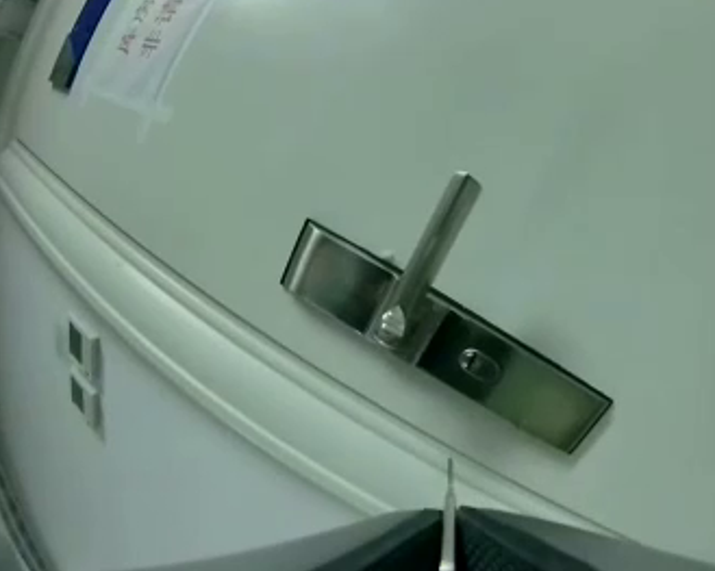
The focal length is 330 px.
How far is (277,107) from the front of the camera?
32.5 centimetres

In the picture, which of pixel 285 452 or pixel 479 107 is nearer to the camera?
pixel 479 107

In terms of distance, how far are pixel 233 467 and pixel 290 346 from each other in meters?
0.210

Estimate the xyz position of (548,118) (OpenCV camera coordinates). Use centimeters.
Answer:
(14.7, -14.7, 23.4)

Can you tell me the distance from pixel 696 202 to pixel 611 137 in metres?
0.095

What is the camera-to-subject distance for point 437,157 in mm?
271

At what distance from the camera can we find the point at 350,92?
0.296 metres

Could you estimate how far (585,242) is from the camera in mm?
229

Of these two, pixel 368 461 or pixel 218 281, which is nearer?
pixel 368 461

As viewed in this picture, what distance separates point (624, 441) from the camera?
0.219 meters

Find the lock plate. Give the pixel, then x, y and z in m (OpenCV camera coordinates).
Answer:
[540, 398], at (0.158, 0.097, 0.244)

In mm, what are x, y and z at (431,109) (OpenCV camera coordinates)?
(56, -153, 270)

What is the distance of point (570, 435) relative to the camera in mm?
235

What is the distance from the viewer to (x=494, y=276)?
0.260 metres

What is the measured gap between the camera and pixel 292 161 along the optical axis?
32.2cm

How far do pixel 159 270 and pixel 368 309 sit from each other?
28.3 cm

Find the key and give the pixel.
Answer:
(446, 491)

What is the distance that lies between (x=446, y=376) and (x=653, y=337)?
0.634 ft
